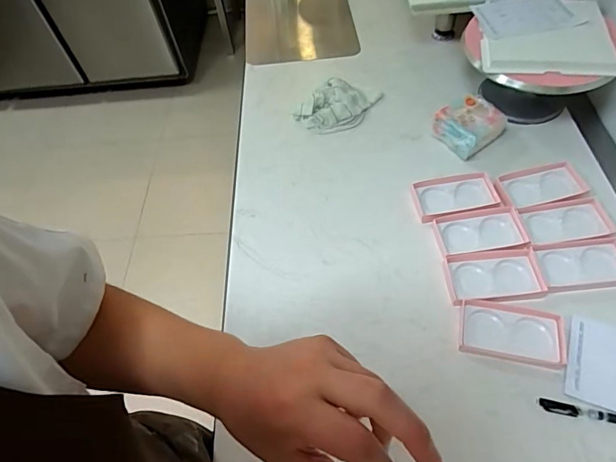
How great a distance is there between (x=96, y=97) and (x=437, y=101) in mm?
2114

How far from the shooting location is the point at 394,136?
2.967 feet

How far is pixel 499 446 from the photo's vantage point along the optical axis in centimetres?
58.2

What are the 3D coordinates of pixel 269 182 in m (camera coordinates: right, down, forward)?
(-0.079, -0.102, 0.889)

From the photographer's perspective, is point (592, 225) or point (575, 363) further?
point (592, 225)

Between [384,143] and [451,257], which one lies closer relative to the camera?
[451,257]

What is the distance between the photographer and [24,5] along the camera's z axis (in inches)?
79.31

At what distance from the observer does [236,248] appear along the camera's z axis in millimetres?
786

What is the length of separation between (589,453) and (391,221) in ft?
1.430

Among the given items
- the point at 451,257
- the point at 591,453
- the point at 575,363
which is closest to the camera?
the point at 591,453

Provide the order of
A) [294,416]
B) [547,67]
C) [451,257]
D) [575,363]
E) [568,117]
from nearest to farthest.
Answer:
[294,416]
[575,363]
[451,257]
[547,67]
[568,117]

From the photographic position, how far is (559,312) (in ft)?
2.181

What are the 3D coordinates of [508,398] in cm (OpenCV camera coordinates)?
(28.7, 23.9, 61.3)

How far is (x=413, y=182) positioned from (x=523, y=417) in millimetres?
431

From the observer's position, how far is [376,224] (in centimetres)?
77.7

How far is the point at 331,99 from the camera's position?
3.134 ft

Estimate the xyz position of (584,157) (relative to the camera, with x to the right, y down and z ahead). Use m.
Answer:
(0.568, -0.152, 0.876)

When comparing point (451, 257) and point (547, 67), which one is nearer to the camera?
point (451, 257)

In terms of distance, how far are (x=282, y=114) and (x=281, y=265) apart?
40.8 cm

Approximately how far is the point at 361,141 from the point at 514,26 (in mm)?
379

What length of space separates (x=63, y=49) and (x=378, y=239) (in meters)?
2.199

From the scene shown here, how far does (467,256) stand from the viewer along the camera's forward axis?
72.5 centimetres

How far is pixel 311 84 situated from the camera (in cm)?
102.0
